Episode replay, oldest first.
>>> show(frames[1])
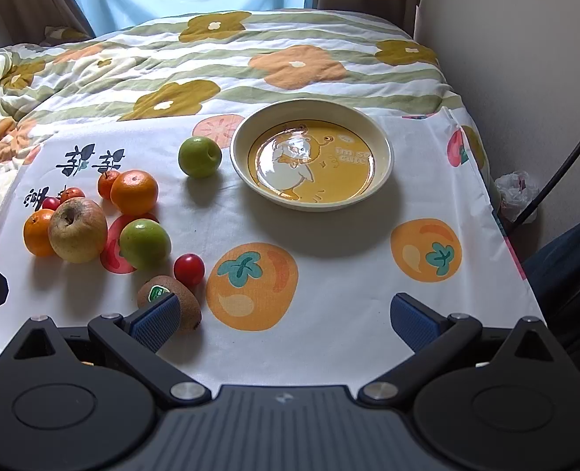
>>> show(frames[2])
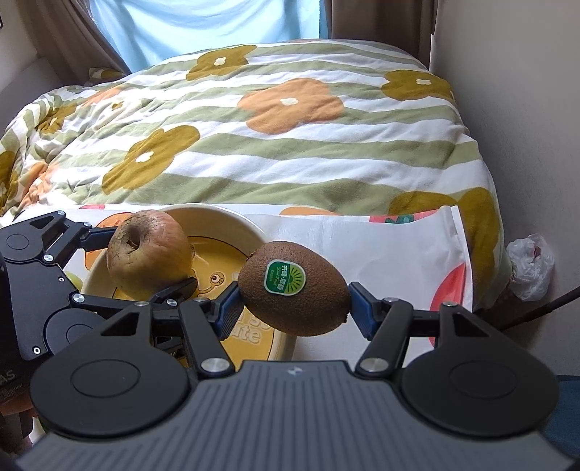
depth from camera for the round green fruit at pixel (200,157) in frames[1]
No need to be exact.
370 mm.

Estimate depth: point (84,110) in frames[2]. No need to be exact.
Around 846 mm.

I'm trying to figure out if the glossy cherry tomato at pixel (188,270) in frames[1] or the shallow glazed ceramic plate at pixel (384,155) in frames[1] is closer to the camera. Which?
Should be the glossy cherry tomato.

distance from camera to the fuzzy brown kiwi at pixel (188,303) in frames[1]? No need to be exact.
Maybe 281 mm.

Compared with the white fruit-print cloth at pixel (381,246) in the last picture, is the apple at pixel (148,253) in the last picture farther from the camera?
no

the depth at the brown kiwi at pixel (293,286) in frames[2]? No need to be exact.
Maybe 119 mm.

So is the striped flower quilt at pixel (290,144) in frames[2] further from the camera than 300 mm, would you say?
yes

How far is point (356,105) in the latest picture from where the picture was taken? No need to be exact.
It's about 658 mm away.

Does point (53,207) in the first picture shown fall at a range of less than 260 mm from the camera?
no

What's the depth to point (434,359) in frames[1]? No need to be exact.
Looks like 69 mm.

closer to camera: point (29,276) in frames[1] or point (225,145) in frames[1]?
Pretty sure it's point (29,276) in frames[1].

